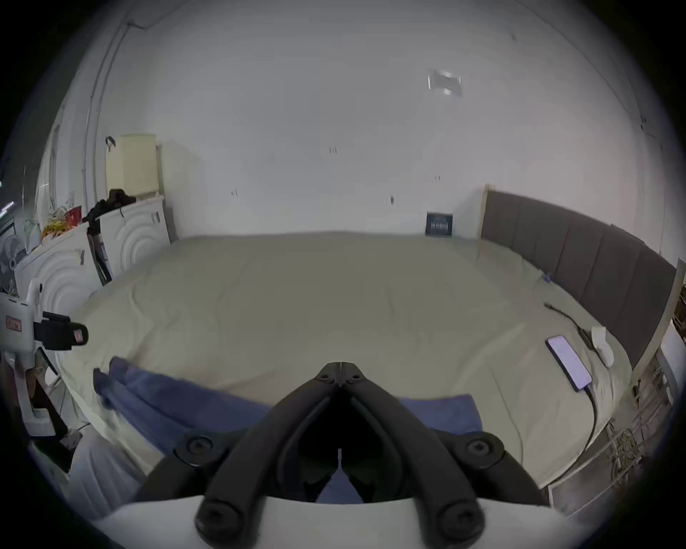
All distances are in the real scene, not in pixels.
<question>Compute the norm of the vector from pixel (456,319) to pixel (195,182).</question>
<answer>1.64 m</answer>
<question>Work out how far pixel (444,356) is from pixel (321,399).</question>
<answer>0.34 m</answer>
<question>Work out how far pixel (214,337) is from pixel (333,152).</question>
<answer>1.07 m</answer>
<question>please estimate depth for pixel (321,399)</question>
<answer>0.07 m</answer>
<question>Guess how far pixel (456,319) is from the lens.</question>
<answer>0.42 m</answer>
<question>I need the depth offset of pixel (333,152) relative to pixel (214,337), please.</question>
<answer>0.65 m</answer>
